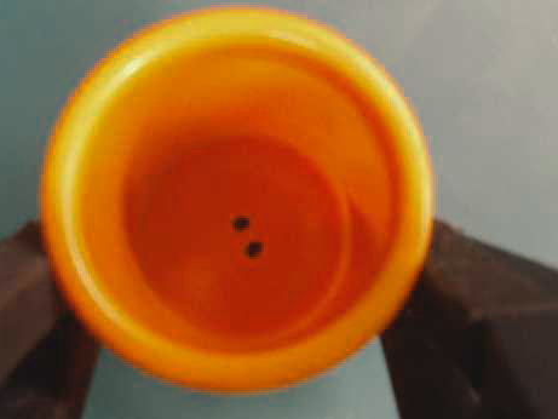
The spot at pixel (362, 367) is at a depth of 18 centimeters.
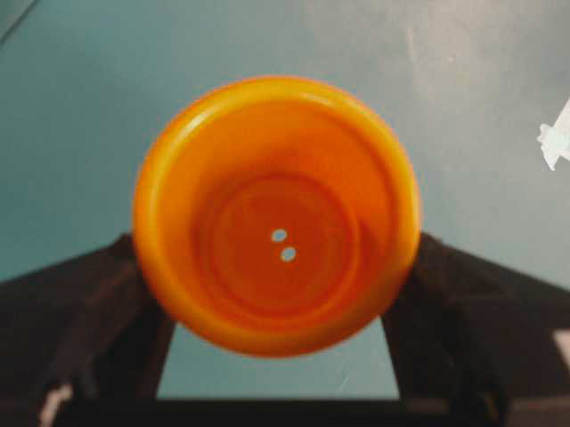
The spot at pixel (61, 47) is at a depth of 32 centimeters.
